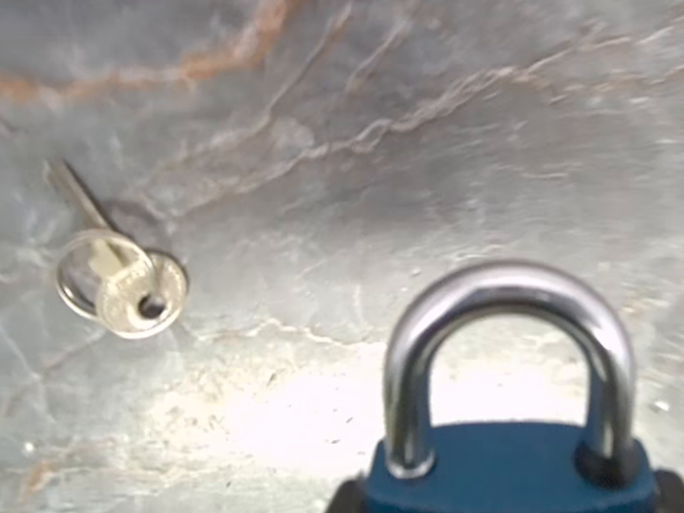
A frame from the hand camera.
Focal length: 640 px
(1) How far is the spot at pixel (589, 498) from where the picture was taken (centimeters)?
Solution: About 8.0 centimeters from the camera.
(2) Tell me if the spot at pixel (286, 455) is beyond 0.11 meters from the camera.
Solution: Yep.
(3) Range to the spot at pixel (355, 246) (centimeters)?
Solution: 17.0 centimeters, roughly.
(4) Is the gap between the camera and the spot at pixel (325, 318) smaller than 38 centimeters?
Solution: Yep.
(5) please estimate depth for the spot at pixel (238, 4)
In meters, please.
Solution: It's 0.157 meters away.
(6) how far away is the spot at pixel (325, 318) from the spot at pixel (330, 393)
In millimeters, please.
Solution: I get 19 millimeters.
